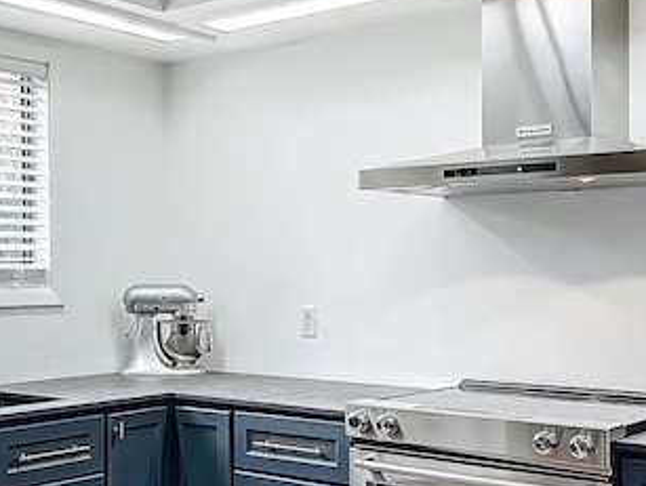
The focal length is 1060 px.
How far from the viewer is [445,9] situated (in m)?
3.62

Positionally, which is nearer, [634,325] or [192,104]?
[634,325]

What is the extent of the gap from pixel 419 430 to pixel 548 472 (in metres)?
0.38

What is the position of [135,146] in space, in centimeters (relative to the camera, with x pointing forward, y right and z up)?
(428, -76, 39)

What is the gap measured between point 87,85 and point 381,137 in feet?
3.84

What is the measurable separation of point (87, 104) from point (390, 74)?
118cm

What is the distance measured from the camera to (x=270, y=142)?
410cm

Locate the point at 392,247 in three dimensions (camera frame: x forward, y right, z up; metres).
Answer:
(3.76, 0.24, -0.02)

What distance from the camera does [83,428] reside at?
126 inches

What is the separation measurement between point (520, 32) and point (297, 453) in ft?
4.64

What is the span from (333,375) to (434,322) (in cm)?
47

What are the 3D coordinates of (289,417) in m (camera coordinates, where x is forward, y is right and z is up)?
(3.22, -0.10, -0.53)

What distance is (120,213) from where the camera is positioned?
13.8 feet

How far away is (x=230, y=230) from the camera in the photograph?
4.22 meters

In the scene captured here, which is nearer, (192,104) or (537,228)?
(537,228)

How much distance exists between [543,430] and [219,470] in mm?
1154

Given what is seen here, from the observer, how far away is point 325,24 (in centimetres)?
375

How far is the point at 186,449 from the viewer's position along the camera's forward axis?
137 inches

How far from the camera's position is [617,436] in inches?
103

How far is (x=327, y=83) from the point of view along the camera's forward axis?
3.94 m

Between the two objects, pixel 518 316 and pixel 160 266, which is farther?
pixel 160 266
